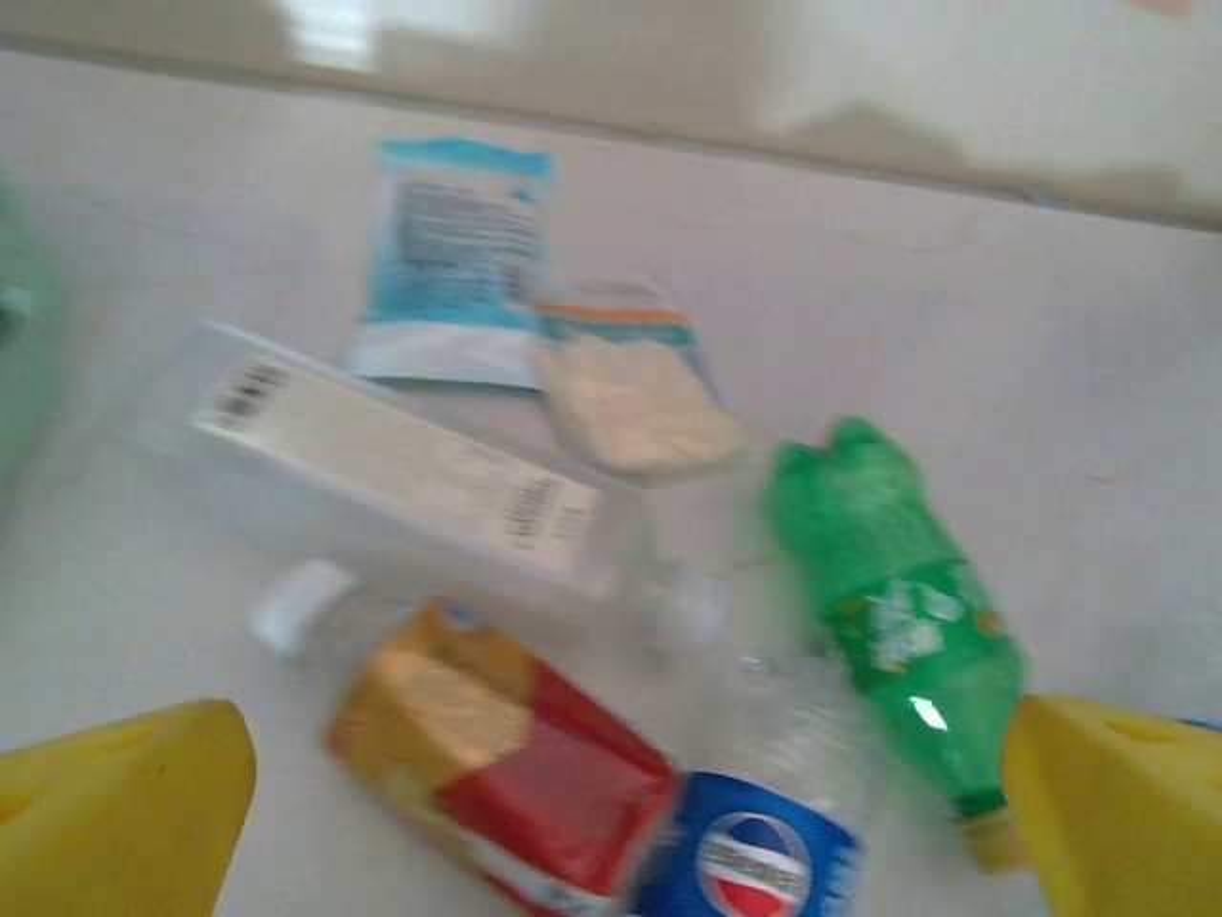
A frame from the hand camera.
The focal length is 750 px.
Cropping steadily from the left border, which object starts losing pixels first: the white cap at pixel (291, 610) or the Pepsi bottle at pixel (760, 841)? the white cap
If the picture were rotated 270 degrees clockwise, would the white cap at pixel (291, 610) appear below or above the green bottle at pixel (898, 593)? below
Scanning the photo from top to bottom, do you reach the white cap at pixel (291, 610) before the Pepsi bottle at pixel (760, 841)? yes
